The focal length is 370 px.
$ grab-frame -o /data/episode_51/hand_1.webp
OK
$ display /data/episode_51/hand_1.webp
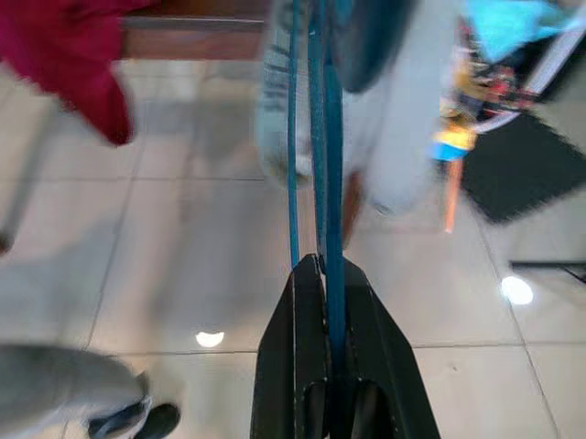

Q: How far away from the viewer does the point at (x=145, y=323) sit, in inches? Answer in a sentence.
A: The depth of the point at (x=145, y=323) is 35.6 in.
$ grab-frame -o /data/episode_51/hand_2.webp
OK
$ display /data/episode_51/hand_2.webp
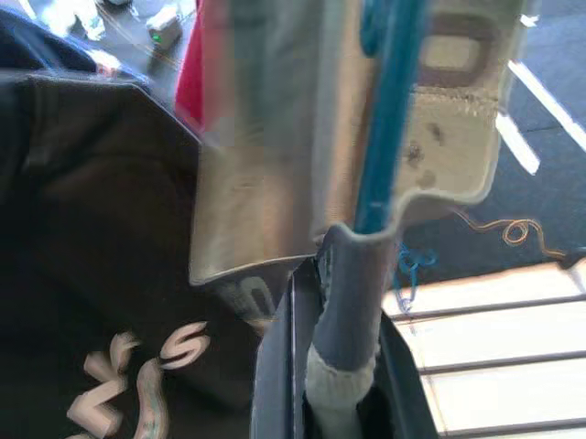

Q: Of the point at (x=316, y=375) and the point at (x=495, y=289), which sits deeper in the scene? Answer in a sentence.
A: Ranking the point at (x=316, y=375) and the point at (x=495, y=289) by depth, the farther comes out as the point at (x=495, y=289).
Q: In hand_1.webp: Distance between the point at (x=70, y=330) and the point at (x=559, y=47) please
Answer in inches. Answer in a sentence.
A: The Euclidean distance from the point at (x=70, y=330) to the point at (x=559, y=47) measures 46.9 in.
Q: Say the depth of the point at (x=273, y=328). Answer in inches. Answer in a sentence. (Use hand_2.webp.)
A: Measured from the camera, the point at (x=273, y=328) is 3.0 in away.
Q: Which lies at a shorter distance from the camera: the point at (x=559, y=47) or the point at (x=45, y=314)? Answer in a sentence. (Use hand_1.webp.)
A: Of the point at (x=559, y=47) and the point at (x=45, y=314), the camera is closer to the point at (x=559, y=47).
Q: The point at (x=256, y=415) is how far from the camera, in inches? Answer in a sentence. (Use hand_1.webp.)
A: The range from the camera to the point at (x=256, y=415) is 2.4 in.
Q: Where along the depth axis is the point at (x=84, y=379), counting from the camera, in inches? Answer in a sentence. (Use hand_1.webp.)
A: The point at (x=84, y=379) is at a depth of 18.0 in.
